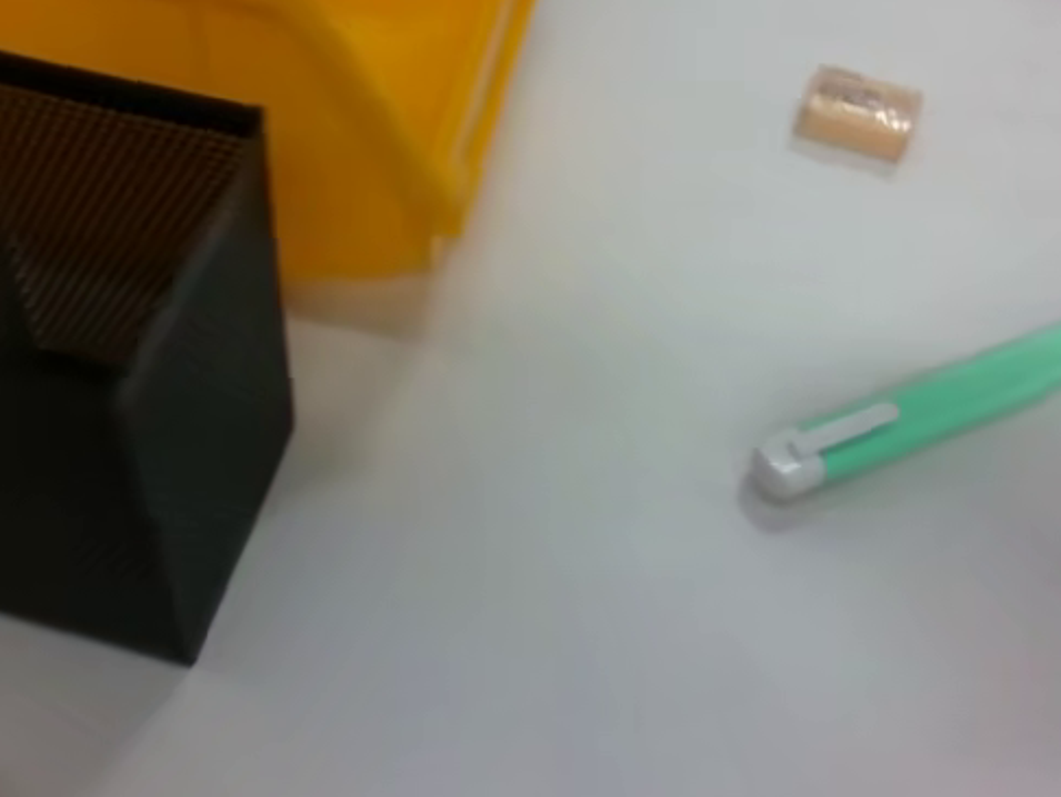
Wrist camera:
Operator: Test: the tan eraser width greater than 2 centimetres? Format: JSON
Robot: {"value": true}
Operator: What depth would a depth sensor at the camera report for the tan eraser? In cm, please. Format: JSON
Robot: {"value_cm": 40.5}
